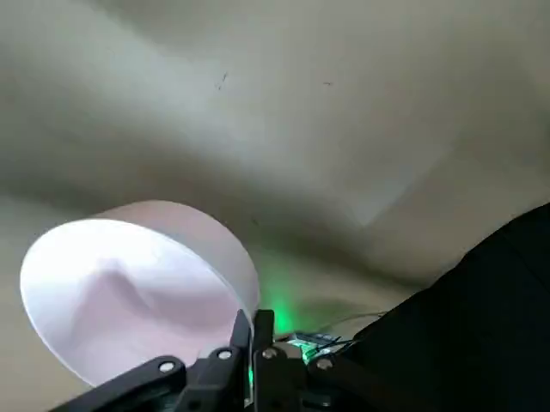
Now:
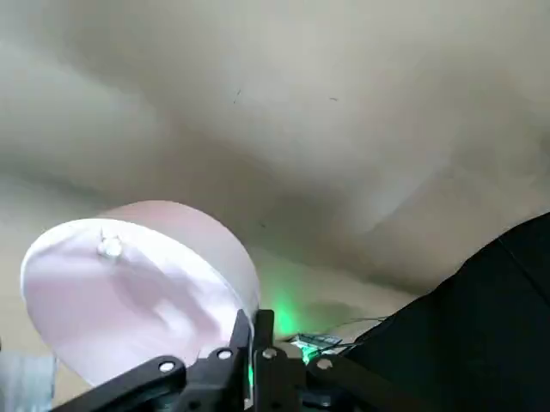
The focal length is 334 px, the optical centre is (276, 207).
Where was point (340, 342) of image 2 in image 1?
[338, 339]
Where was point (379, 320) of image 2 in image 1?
[378, 316]
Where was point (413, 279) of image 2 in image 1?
[413, 273]
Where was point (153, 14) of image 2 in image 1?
out of view
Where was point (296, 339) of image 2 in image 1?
[294, 337]
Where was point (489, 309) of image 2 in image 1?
[491, 302]
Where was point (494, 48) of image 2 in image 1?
[498, 26]
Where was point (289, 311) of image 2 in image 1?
[286, 309]
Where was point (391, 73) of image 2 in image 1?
[388, 55]
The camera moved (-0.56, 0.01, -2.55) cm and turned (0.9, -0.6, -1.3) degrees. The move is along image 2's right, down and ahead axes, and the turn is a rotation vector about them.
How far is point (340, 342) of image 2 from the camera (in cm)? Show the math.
Same point in image 1: (338, 339)
Lens distortion: small
With the camera's turn undone = (338, 339) rotated by (-0.9, 0.6, 1.3) degrees = (339, 347)
Parallax in y = 347 - 342 = 5 px, too small to triangulate
Estimated depth: about 84.1 cm
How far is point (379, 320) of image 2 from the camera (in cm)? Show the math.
Same point in image 1: (378, 316)
Lens distortion: small
With the camera's turn undone = (378, 316) rotated by (-0.9, 0.6, 1.3) degrees = (380, 325)
Parallax in y = 325 - 320 = 5 px, too small to triangulate
Estimated depth: about 82.9 cm
